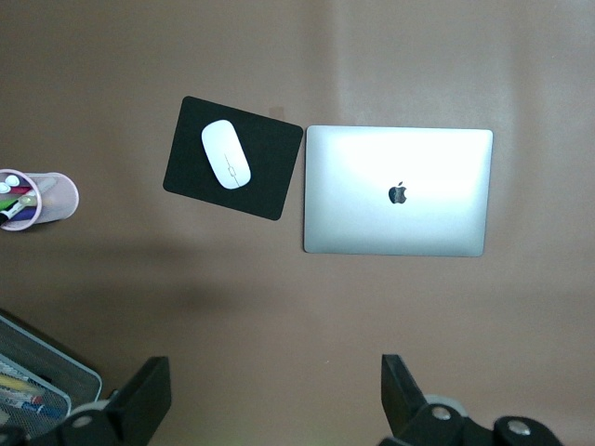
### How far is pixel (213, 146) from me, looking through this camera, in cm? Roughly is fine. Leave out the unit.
58

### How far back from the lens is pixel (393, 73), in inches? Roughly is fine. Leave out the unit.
23

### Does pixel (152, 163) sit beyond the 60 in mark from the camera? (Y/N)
N

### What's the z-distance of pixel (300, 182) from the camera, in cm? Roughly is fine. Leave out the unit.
61

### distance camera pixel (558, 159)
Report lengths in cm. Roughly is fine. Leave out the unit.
59

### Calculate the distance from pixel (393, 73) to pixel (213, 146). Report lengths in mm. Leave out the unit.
315

